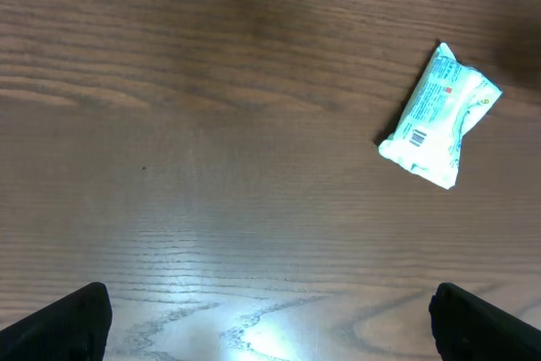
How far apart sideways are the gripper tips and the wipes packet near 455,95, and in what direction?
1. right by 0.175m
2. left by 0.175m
1. right by 0.175m
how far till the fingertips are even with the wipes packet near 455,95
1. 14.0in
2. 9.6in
2. 9.6in
